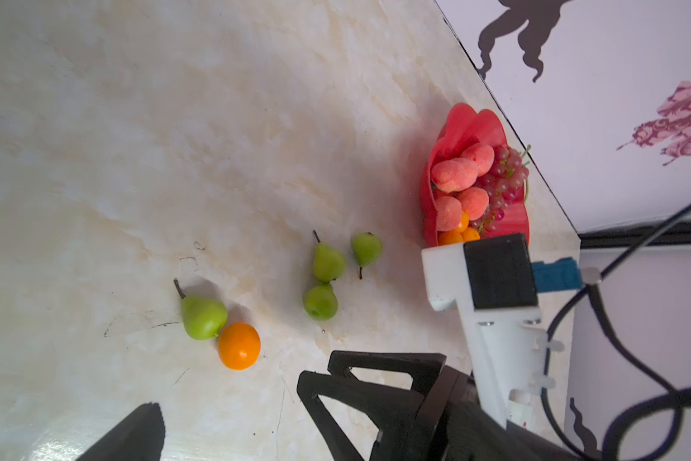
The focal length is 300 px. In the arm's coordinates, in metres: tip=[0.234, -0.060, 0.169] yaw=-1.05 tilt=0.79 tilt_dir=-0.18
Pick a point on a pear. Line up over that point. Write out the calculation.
Pear: at (204, 313)
Going straight down, the gripper lands at: (182, 341)
Offset right in the picture ≈ 0.008 m
Offset up in the picture ≈ 0.022 m
Picture right, in the arm's axes = (cos(yaw), sin(yaw)) = (cos(-1.05), sin(-1.05)) = (0.498, -0.867)
Picture up, in the arm's axes = (-sin(yaw), cos(yaw)) = (0.867, 0.498)
Move = offset right × picture right + offset up × picture up = 0.008 × (0.498, -0.867) + 0.022 × (0.867, 0.498) = (0.023, 0.004) m
Goal = tip + move = (0.234, -0.060) + (0.023, 0.004) = (0.257, -0.056) m
Distance to move = √(0.023² + 0.004²) = 0.023 m
Lined up before the move (within 0.02 m)? 0.023 ≥ 0.02, so no
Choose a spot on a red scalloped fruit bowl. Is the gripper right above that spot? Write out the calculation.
Red scalloped fruit bowl: at (469, 128)
Going straight down, the gripper lands at: (182, 341)
Offset right in the picture ≈ 0.355 m
Offset up in the picture ≈ 0.237 m
Picture right, in the arm's axes = (cos(yaw), sin(yaw)) = (cos(-1.05), sin(-1.05)) = (0.498, -0.867)
Picture up, in the arm's axes = (-sin(yaw), cos(yaw)) = (0.867, 0.498)
Move = offset right × picture right + offset up × picture up = 0.355 × (0.498, -0.867) + 0.237 × (0.867, 0.498) = (0.382, -0.190) m
Goal = tip + move = (0.234, -0.060) + (0.382, -0.190) = (0.616, -0.250) m
Distance to move = √(0.382² + (-0.190)²) = 0.427 m
Lined up (within 0.02 m)? 0.427 ≥ 0.02, so no
